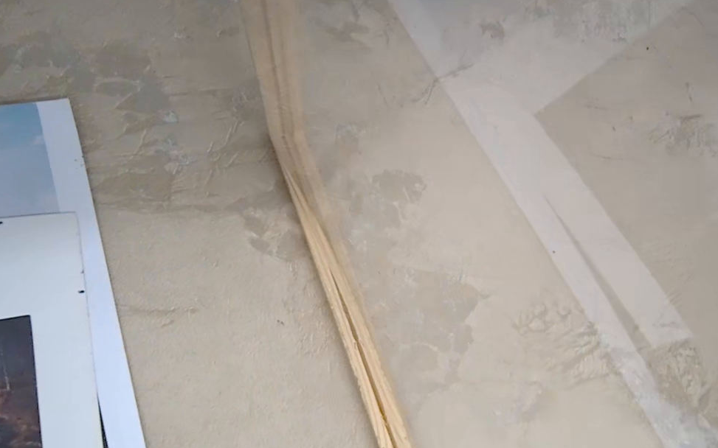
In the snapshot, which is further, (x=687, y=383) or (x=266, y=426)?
(x=687, y=383)

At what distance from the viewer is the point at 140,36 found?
13.48 inches

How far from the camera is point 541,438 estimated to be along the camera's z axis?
0.32 meters

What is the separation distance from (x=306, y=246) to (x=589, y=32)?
1.072ft

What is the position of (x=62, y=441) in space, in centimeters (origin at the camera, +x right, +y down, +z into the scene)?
(-14.6, 10.3, 25.6)

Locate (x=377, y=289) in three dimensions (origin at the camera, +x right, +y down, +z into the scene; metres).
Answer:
(0.013, 0.042, 0.324)

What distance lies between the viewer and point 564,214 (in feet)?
1.25

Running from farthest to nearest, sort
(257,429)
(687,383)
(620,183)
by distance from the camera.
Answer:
(620,183) → (687,383) → (257,429)

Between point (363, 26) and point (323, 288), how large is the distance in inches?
7.48

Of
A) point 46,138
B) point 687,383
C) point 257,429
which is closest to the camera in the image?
point 257,429

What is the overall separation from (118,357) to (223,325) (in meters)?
0.05

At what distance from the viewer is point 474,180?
0.37 metres

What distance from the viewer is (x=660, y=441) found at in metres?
0.34

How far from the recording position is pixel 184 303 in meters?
0.29

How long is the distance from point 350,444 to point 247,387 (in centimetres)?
6.8

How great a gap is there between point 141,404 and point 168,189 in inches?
4.57

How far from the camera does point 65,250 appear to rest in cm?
28.8

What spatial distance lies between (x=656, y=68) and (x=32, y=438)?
21.44 inches

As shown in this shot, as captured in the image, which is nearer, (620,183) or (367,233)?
(367,233)

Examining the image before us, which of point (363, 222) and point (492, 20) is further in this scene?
point (492, 20)

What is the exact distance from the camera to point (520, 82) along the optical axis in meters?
0.41

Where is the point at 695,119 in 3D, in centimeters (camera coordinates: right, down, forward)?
(32.3, -9.4, 45.4)

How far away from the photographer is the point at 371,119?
14.31 inches
